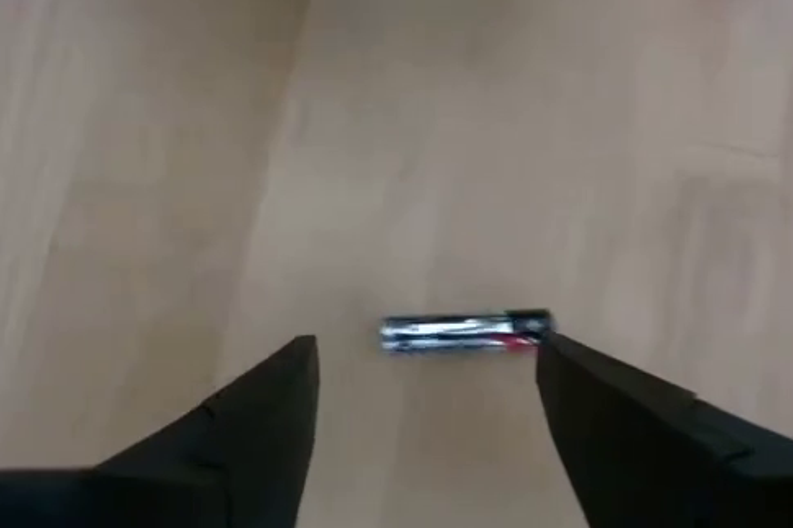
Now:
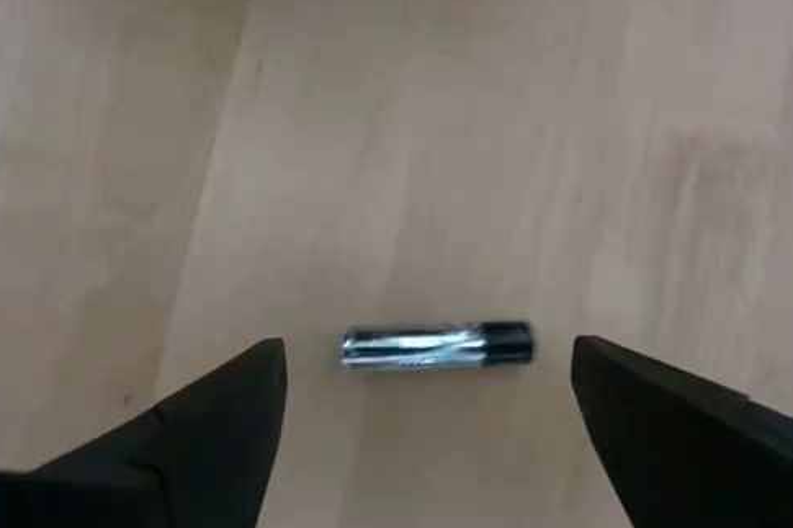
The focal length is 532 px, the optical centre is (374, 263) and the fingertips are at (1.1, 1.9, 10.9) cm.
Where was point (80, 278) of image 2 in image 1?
[146, 299]
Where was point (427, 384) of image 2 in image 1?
[458, 366]
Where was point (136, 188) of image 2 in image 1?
[194, 218]
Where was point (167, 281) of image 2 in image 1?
[224, 297]
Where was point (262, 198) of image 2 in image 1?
[307, 221]
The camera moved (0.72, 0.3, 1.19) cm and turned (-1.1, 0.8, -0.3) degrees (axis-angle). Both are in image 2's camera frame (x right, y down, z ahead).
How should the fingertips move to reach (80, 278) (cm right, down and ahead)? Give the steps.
Match in image 1: (146, 299)
Lens distortion: small
With the camera's turn undone = (146, 299) rotated by (1.1, -0.8, 0.3) degrees = (137, 288)
Shift in x = 137 - 80 = 57 px
Pixels from centre = 137 - 374 = -237 px
Depth = (focal length × move right - pixels from centre × move ahead) / shift = (532 × 0.72 - (-237) × 1.19) / 57 = (383.04 - (-282.03)) / 57 = 665.07 / 57 = 11.7 cm
Right of the camera = (x - centre x) × depth / focal length = (80 - 374) × 11.7 / 532 = -6.5 cm
Down from the camera = (y - centre y) × depth / focal length = (278 - 263) × 11.7 / 532 = 0.3 cm
From the fingertips = (right, down, depth) - fingertips = (-6.5, 0.3, 11.7) - (1.1, 1.9, 10.9) = (-7.6, -1.6, 0.8) cm
Is that point where the fingertips would close? no
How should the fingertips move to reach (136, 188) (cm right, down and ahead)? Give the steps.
Match in image 1: (194, 218)
Lens distortion: small
With the camera's turn undone = (194, 218) rotated by (1.1, -0.8, 0.3) degrees = (186, 206)
Shift in x = 186 - 136 = 50 px
Pixels from centre = 186 - 374 = -188 px
Depth = (focal length × move right - pixels from centre × move ahead) / shift = (532 × 0.72 - (-188) × 1.19) / 50 = (383.04 - (-223.72)) / 50 = 606.76 / 50 = 12.1 cm
Right of the camera = (x - centre x) × depth / focal length = (136 - 374) × 12.1 / 532 = -5.4 cm
Down from the camera = (y - centre y) × depth / focal length = (188 - 263) × 12.1 / 532 = -1.7 cm
From the fingertips = (right, down, depth) - fingertips = (-5.4, -1.7, 12.1) - (1.1, 1.9, 10.9) = (-6.5, -3.6, 1.2) cm
Is that point where the fingertips would close? no
